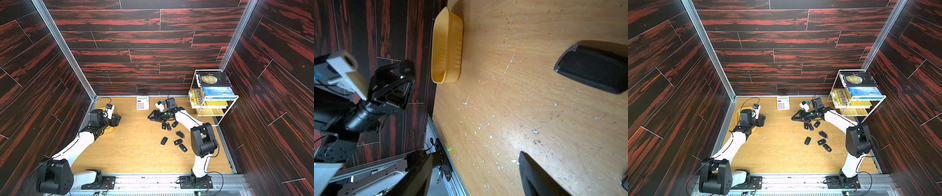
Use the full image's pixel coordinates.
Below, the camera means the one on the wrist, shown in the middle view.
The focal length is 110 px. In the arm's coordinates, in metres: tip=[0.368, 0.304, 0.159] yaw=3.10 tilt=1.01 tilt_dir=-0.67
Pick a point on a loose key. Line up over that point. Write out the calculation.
Loose key: at (592, 69)
Going straight down, the gripper lands at: (544, 132)
Error right in the image ≈ 0.062 m
Error up in the image ≈ 0.085 m
Image right, in the arm's axes = (cos(yaw), sin(yaw)) = (cos(3.10), sin(3.10)) = (-0.999, 0.042)
Image up, in the arm's axes = (-sin(yaw), cos(yaw)) = (-0.042, -0.999)
Move = error right × image right + error up × image up = 0.062 × (-0.999, 0.042) + 0.085 × (-0.042, -0.999) = (-0.066, -0.082) m
Goal = tip + move = (0.368, 0.304) + (-0.066, -0.082) = (0.302, 0.222) m
Distance to move = √((-0.066)² + (-0.082)²) = 0.105 m
Already lined up (within 0.02 m)? 0.105 ≥ 0.02, so no
